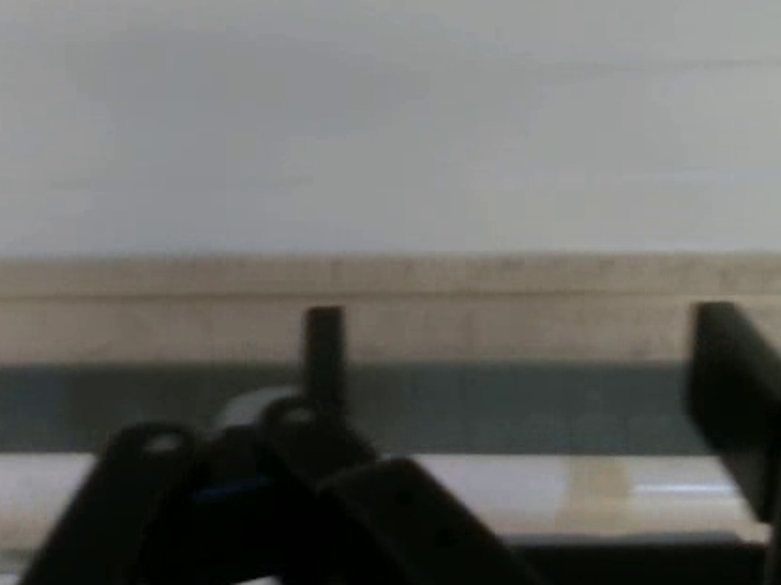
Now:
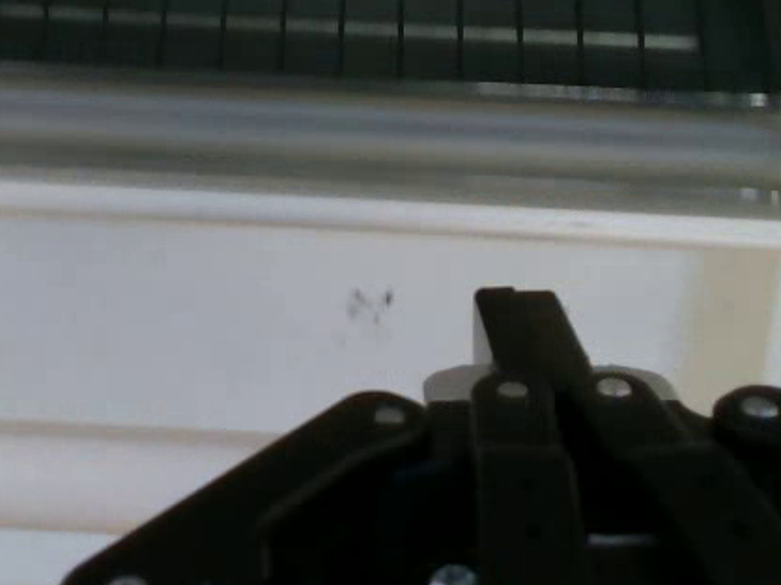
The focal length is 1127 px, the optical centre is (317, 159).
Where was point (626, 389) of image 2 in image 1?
on the gripper
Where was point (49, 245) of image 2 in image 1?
out of view
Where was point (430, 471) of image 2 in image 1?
moved
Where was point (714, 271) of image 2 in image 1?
out of view
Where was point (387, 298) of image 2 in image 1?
out of view
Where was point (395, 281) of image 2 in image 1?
out of view
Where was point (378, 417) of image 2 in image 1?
on the gripper
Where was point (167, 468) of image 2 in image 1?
out of view
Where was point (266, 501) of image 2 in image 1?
on the gripper
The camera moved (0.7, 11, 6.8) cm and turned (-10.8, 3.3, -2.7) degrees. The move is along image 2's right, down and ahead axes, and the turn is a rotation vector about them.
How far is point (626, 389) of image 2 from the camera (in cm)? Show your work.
Same point in image 1: it moves with the camera, so can't triangulate
Depth ≈ 13.5 cm
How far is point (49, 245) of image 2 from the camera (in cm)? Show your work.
Same point in image 1: out of view, so can't triangulate
Depth ≈ 40.9 cm
